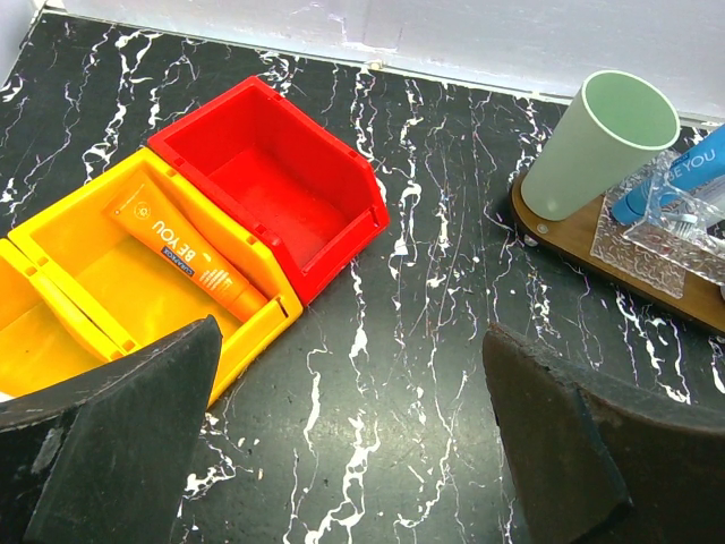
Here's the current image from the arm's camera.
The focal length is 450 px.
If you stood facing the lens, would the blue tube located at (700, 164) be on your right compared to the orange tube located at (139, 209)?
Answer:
no
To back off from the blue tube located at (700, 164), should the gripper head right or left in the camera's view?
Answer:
left
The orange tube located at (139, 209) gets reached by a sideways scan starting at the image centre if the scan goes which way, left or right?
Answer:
left
